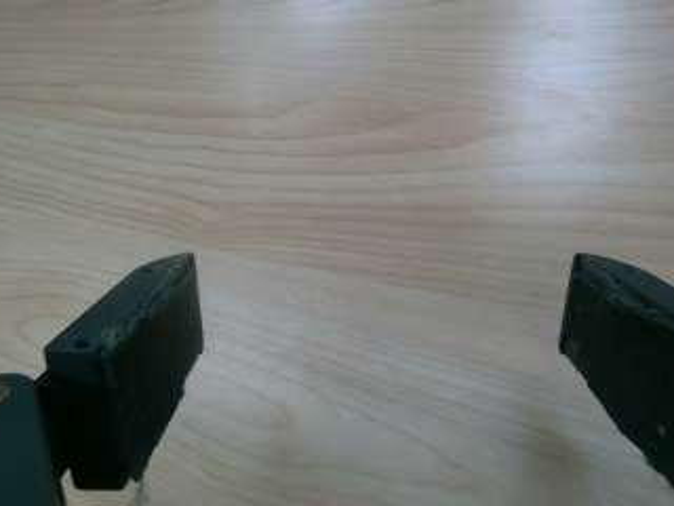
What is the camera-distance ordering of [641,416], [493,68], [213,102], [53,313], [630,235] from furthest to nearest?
[213,102] > [493,68] > [53,313] > [630,235] > [641,416]

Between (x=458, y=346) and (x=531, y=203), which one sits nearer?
(x=458, y=346)

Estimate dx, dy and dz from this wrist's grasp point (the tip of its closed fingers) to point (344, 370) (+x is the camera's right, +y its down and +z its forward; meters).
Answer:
(-0.009, 0.025, 0.017)

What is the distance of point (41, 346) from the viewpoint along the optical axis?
0.150 m

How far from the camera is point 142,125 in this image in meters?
0.220

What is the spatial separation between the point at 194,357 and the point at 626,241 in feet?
0.419

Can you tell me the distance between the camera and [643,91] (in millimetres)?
174

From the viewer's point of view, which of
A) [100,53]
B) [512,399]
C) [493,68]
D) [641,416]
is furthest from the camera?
[100,53]

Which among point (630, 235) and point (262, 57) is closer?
point (630, 235)

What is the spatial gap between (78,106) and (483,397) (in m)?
0.241

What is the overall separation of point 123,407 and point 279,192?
118 millimetres

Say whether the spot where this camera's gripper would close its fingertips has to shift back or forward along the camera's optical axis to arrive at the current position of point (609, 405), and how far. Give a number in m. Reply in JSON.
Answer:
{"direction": "back", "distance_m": 0.032}

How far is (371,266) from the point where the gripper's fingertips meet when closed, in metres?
0.036

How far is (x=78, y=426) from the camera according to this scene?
6.6 cm

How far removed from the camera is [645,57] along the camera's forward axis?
0.610ft

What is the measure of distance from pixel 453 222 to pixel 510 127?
52mm

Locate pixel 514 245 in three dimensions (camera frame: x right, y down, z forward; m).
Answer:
(0.056, -0.002, 0.144)

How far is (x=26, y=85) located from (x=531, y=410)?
0.999 ft

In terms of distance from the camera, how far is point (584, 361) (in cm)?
8.6

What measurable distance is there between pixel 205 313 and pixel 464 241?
0.087 m

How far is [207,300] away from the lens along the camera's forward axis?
5.96 inches

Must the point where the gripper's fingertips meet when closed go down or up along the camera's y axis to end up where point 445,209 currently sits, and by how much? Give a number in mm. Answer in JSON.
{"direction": "up", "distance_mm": 23}

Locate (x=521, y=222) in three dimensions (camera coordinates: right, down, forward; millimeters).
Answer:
(60, -10, 148)

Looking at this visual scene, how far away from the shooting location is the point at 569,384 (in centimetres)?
11.6

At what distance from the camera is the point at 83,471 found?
6.9cm

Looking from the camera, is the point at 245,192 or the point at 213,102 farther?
the point at 213,102

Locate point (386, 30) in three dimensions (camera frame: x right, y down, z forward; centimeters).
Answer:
(2.6, -11.4, 23.3)
